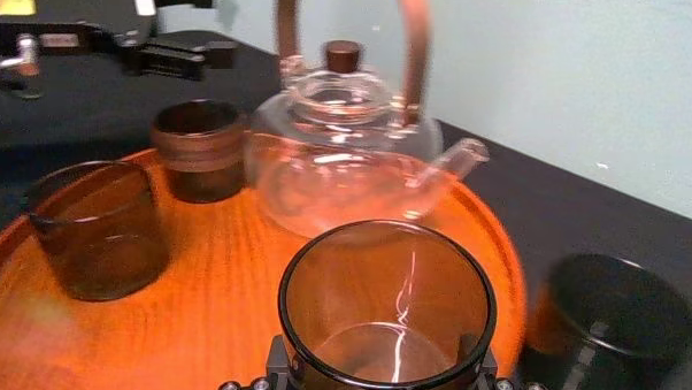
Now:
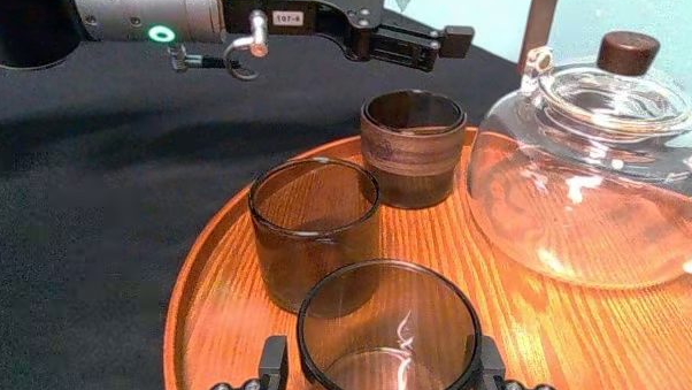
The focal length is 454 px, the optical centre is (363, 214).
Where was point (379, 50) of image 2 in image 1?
[153, 65]
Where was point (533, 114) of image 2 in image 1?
[288, 111]
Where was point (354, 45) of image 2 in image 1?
[128, 62]
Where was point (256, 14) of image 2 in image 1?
[24, 36]
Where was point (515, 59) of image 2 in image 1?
hidden
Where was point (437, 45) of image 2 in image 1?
[201, 58]
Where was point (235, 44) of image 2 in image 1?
[3, 64]
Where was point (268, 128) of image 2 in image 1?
[73, 149]
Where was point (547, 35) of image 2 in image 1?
[295, 45]
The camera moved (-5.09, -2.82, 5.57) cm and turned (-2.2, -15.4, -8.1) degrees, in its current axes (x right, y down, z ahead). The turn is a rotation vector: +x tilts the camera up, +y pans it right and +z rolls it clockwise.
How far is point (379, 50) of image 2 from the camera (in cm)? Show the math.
Match in image 1: (153, 65)
Lens distortion: small
Without the rotation = (153, 65) rotated by (2.2, 15.4, 8.1) degrees = (308, 39)
Parallax in x = 308 − 379 = -71 px
Pixels from centre = 308 − 363 = -55 px
Depth = (focal length × move right − pixels from centre × move ahead) ÷ parallax = (454 × (-5.09) − (-55) × 5.57) ÷ (-71) = (-2310.86 − (-306.35)) ÷ (-71) = -2004.51 ÷ (-71) = 28.2 cm
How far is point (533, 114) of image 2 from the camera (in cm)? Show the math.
Match in image 1: (288, 111)
Lens distortion: small
Without the rotation = (288, 111) rotated by (2.2, 15.4, 8.1) degrees = (427, 92)
Parallax in x = 427 − 533 = -106 px
Pixels from centre = 427 − 363 = 64 px
Depth = (focal length × move right − pixels from centre × move ahead) ÷ parallax = (454 × (-5.09) − 64 × 5.57) ÷ (-106) = (-2310.86 − 356.48) ÷ (-106) = -2667.34 ÷ (-106) = 25.2 cm
